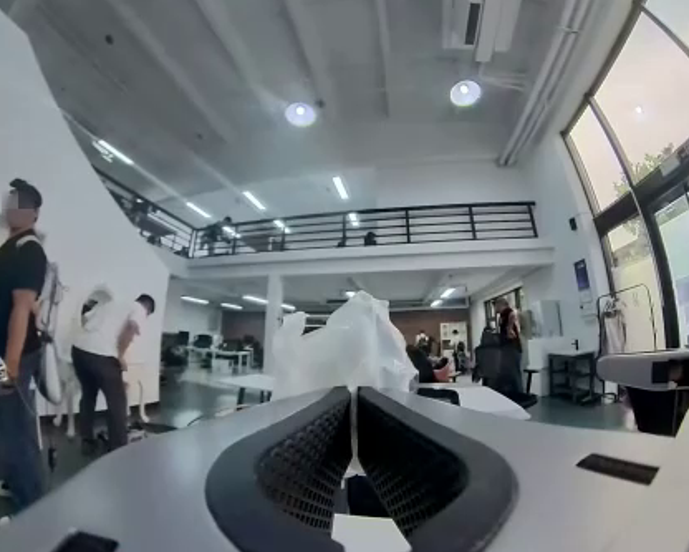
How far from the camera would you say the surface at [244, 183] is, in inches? approximately 253.4 in
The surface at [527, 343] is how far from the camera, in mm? approximately 4104 mm
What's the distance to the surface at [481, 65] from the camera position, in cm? approximately 301.0 cm
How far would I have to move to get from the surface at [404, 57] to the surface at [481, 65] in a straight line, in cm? approximately 147.0 cm
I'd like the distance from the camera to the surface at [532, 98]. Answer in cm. approximately 299.2 cm
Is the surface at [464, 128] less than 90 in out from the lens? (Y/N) N
